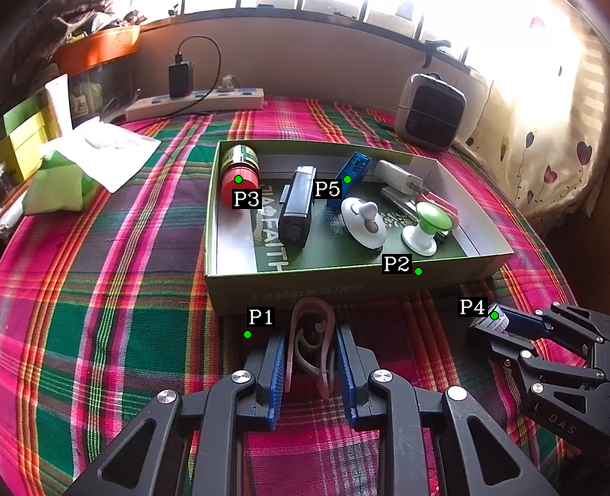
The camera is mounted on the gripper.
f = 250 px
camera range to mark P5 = 0.194 metres
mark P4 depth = 0.129 metres
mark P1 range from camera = 0.124 metres
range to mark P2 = 0.135 metres
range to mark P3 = 0.165 metres
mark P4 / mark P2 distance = 0.071 metres
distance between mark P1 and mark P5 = 0.139 metres
